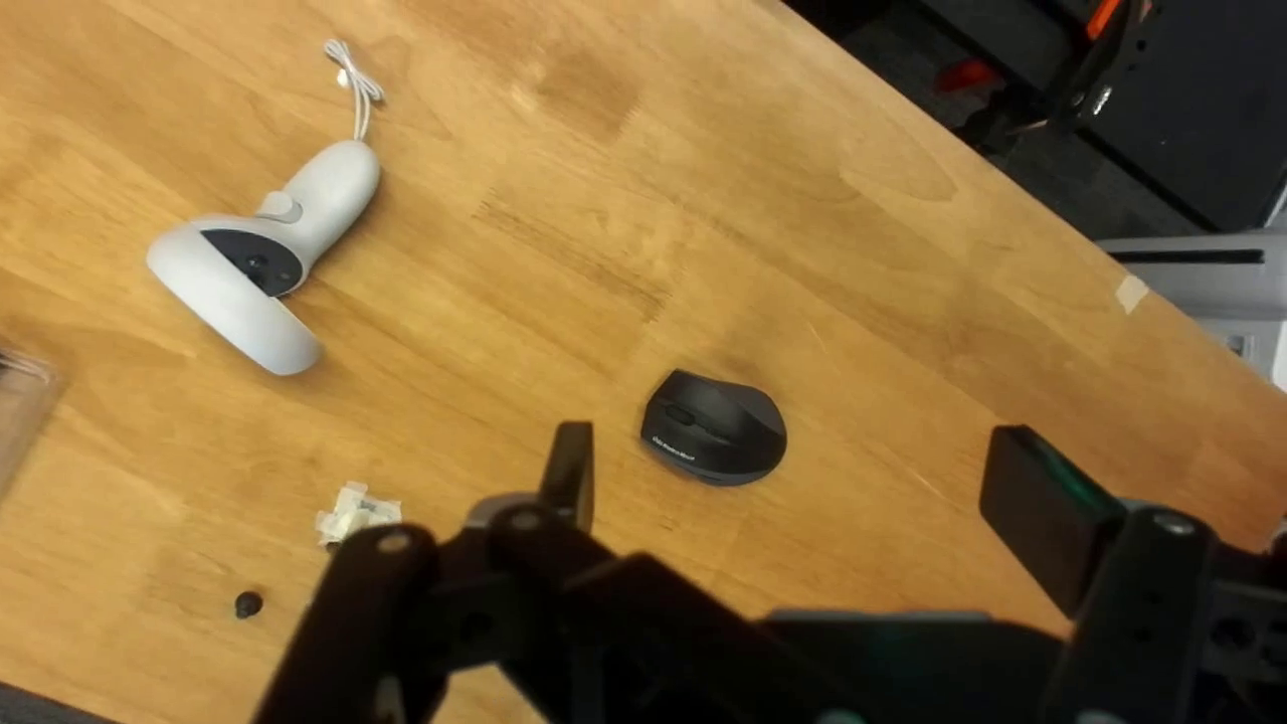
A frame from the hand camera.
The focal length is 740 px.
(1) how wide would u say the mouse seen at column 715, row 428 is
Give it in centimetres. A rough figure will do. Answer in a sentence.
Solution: The physical width of the mouse seen at column 715, row 428 comes out to 7 centimetres.
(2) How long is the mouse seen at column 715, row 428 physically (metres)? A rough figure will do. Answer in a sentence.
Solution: Judging from the image, the mouse seen at column 715, row 428 is about 0.10 metres long.
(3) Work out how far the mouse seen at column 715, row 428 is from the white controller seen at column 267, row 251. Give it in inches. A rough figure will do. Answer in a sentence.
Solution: The segment joining the mouse seen at column 715, row 428 and the white controller seen at column 267, row 251 has a length of 11 inches.
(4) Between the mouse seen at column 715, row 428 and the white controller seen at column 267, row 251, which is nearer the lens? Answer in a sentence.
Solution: The nearer to the camera, of the white controller seen at column 267, row 251 and the mouse seen at column 715, row 428, is the white controller.
